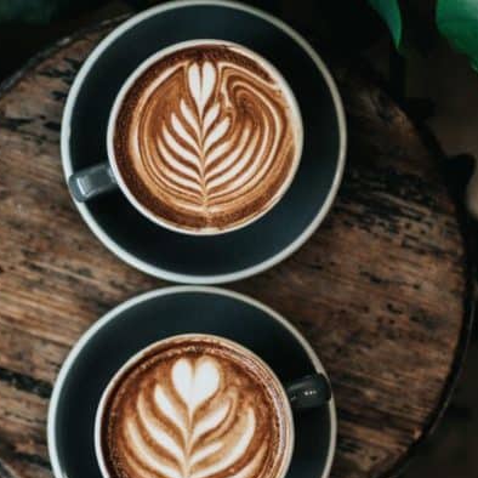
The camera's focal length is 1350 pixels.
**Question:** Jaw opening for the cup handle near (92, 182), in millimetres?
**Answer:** Approximately 14 mm

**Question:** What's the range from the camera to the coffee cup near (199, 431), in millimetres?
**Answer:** Approximately 674 mm

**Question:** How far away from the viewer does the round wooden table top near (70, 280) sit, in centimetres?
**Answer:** Approximately 70.1 cm

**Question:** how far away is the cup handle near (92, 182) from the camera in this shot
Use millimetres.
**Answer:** Approximately 661 mm

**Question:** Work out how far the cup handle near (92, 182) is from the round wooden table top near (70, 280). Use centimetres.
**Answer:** Approximately 6.4 cm

